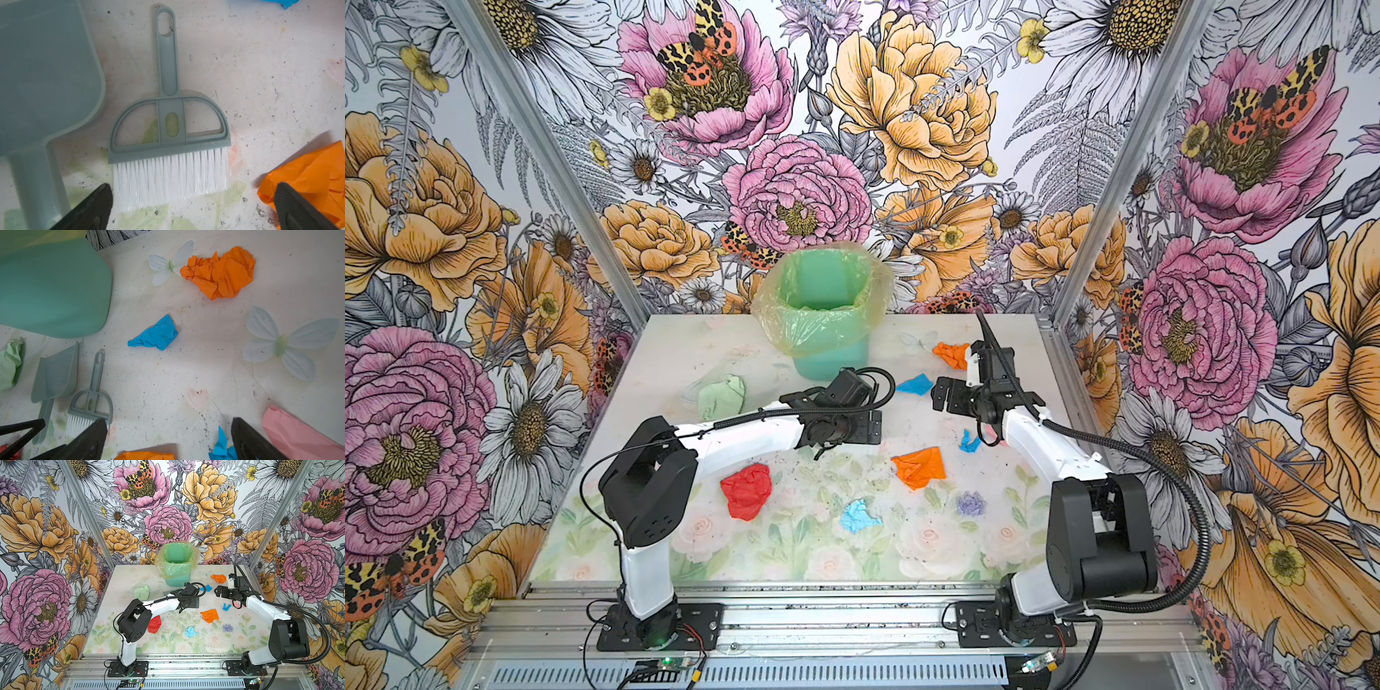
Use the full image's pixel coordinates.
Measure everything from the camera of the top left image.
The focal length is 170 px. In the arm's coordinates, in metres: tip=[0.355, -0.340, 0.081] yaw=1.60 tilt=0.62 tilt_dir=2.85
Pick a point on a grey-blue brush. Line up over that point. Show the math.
Grey-blue brush: pixel (168, 130)
Spot straight below the gripper: (178, 165)
Gap right in the picture ≈ -0.009 m
Gap up in the picture ≈ 0.030 m
Picture right, in the arm's axes = (cos(yaw), sin(yaw)) = (cos(1.60), sin(1.60)) = (-0.029, 1.000)
Picture up, in the arm's axes = (-sin(yaw), cos(yaw)) = (-1.000, -0.029)
Move = gap right × picture right + gap up × picture up = -0.009 × (-0.029, 1.000) + 0.030 × (-1.000, -0.029) = (-0.030, -0.010) m
New position = tip + move = (0.355, -0.340) + (-0.030, -0.010) = (0.325, -0.350) m
Length of the move = √((-0.030)² + (-0.010)²) = 0.032 m
Lined up before moving (within 0.02 m)? 0.032 ≥ 0.02, so no
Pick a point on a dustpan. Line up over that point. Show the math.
Dustpan: pixel (22, 70)
Spot straight below the gripper: (178, 165)
Gap right in the picture ≈ -0.127 m
Gap up in the picture ≈ 0.077 m
Picture right, in the arm's axes = (cos(yaw), sin(yaw)) = (cos(1.60), sin(1.60)) = (-0.029, 1.000)
Picture up, in the arm's axes = (-sin(yaw), cos(yaw)) = (-1.000, -0.029)
Move = gap right × picture right + gap up × picture up = -0.127 × (-0.029, 1.000) + 0.077 × (-1.000, -0.029) = (-0.073, -0.129) m
New position = tip + move = (0.355, -0.340) + (-0.073, -0.129) = (0.282, -0.469) m
Length of the move = √((-0.073)² + (-0.129)²) = 0.148 m
Lined up before moving (within 0.02 m)? 0.148 ≥ 0.02, so no
